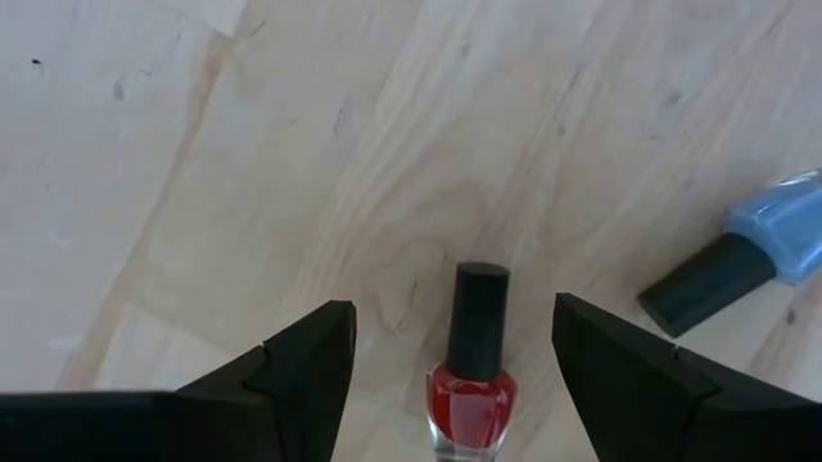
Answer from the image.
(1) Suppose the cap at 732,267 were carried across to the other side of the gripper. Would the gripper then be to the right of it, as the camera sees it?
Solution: yes
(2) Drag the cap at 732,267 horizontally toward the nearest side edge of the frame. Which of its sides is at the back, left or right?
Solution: left
